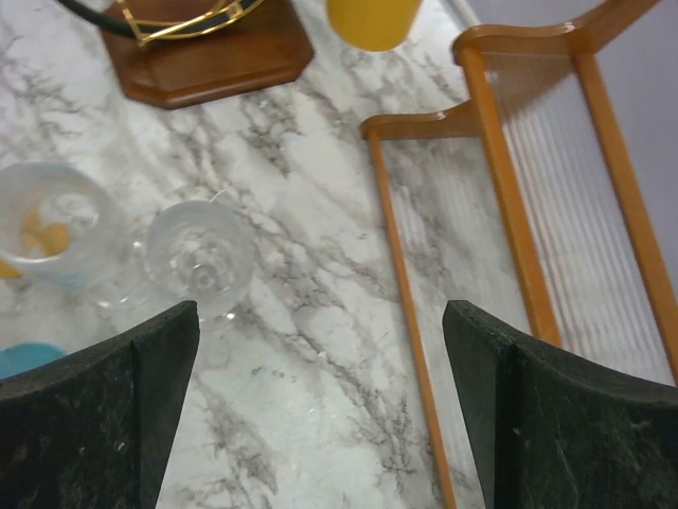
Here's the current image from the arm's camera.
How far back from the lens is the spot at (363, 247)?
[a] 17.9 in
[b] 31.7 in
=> [a] 17.9 in
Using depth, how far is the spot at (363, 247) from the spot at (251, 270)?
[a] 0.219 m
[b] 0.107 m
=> [a] 0.219 m
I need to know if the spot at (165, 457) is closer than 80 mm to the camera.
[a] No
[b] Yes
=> [a] No
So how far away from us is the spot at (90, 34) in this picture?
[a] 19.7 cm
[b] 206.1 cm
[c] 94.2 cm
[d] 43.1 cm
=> [d] 43.1 cm
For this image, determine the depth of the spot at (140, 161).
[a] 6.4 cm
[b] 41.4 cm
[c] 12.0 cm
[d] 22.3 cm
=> [b] 41.4 cm
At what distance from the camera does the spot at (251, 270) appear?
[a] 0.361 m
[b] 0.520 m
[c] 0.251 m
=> [c] 0.251 m
